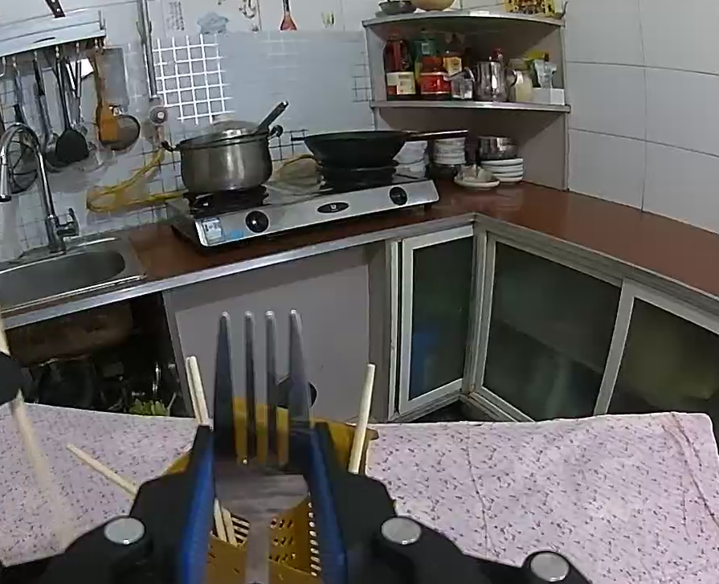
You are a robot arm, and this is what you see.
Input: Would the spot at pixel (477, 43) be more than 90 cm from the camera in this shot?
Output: Yes.
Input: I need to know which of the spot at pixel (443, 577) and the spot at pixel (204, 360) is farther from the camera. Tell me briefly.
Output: The spot at pixel (204, 360), it's more distant.
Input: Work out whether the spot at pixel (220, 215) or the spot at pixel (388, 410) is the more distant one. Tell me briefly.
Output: The spot at pixel (388, 410).
